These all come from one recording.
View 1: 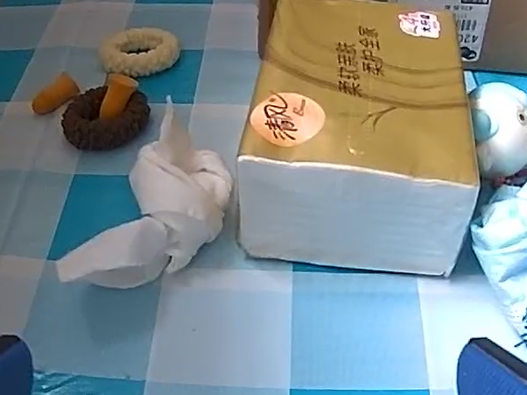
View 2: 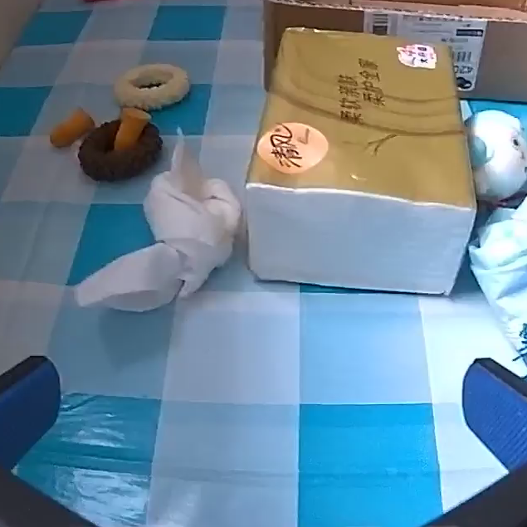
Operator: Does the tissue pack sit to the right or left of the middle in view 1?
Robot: Right.
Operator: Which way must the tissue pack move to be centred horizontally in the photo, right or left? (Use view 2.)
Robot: Left.
